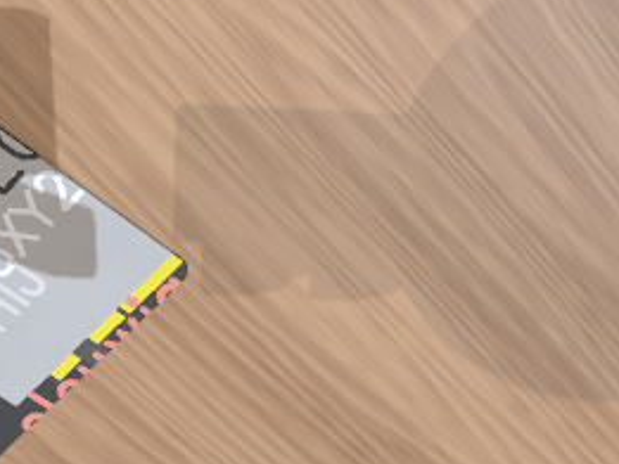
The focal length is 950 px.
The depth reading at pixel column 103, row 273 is 6.7 inches.
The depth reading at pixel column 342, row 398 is 7.4 inches.
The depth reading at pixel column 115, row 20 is 5.7 inches.
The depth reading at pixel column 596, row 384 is 7.5 inches.
